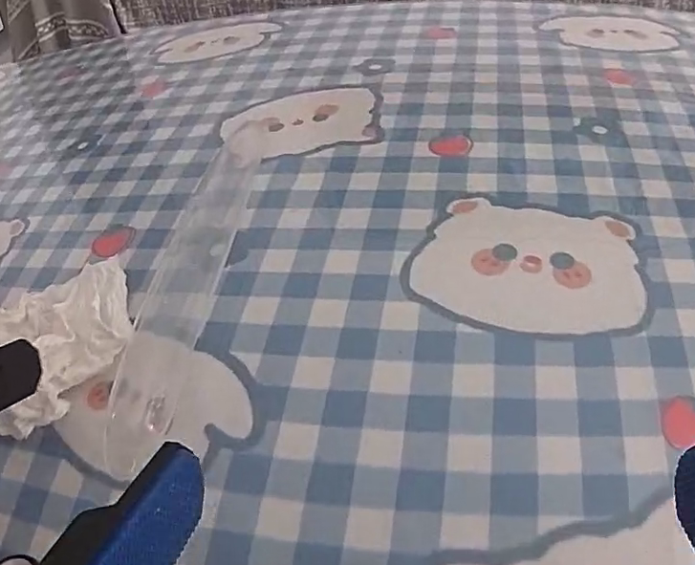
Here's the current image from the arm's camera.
please estimate depth for the spot at [578, 220]
Answer in a sentence.
The z-distance from the camera to the spot at [578, 220] is 25.7 cm.

I'm trying to figure out if the spot at [196, 338] or the spot at [324, 500] is closer to the camera. Which? Answer in a sentence.
Of the spot at [196, 338] and the spot at [324, 500], nearest the camera position is the spot at [324, 500].

How far off is the spot at [500, 14] from whoever took this picture? Answer in a sentence.
The spot at [500, 14] has a depth from the camera of 44.3 cm.

Checking: how far is the spot at [31, 267] from my camera right now? Answer in a sentence.
The spot at [31, 267] is at a depth of 30.0 cm.

Report the depth value at the spot at [28, 547]. Answer in a sentence.
The camera is separated from the spot at [28, 547] by 18.4 cm.

